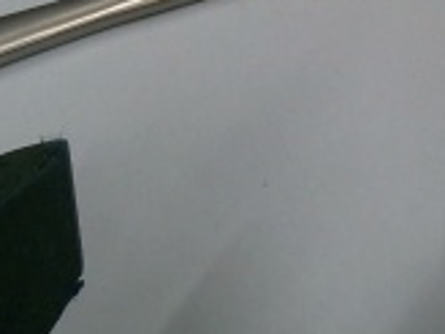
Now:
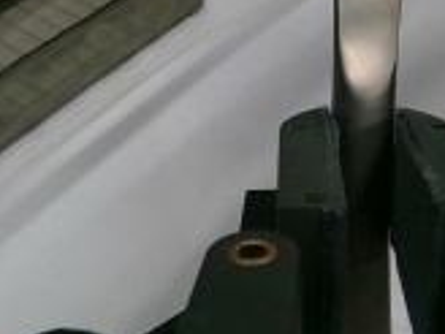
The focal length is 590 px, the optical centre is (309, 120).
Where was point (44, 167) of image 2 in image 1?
out of view
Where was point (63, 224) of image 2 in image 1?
out of view
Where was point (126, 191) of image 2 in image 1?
out of view
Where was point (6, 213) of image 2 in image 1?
out of view
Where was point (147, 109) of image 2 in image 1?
out of view
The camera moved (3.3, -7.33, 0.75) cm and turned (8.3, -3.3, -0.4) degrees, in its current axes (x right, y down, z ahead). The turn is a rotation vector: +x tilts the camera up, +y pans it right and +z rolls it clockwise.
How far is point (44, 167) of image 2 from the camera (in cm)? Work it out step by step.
In image 1: out of view, so can't triangulate
Depth ≈ 21.0 cm
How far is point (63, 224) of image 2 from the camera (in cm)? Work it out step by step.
In image 1: out of view, so can't triangulate
Depth ≈ 19.5 cm
